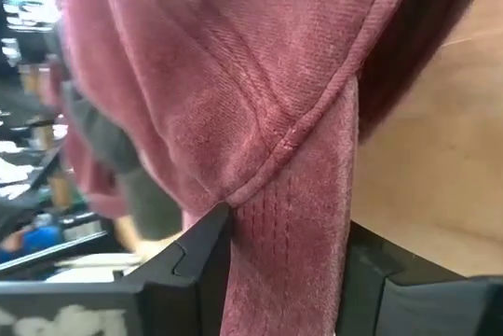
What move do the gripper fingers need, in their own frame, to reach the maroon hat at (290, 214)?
Right 0.2 cm, then up 1.3 cm, then back 2.0 cm.

